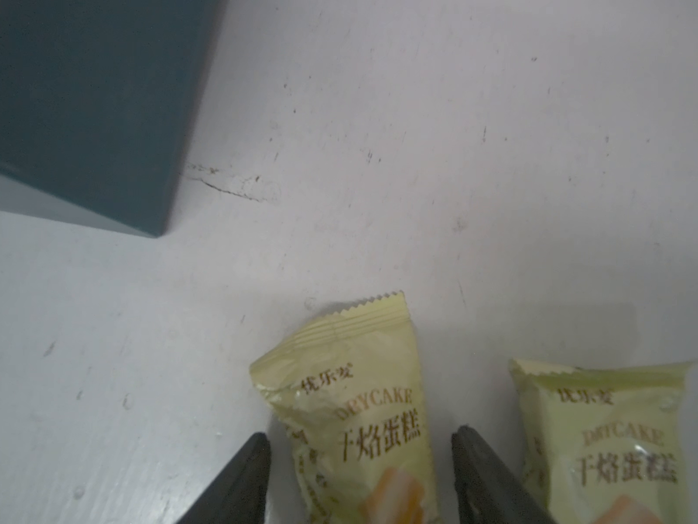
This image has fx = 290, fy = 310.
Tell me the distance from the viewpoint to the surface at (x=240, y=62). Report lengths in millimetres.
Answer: ~126 millimetres
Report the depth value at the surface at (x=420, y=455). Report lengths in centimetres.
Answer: ~7.9 centimetres
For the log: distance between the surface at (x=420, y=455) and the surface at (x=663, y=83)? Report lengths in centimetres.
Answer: ~17.7 centimetres
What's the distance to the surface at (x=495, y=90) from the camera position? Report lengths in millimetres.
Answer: ~130 millimetres
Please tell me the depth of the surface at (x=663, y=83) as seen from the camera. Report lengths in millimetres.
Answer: ~134 millimetres
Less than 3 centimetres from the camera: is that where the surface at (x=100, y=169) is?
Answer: no
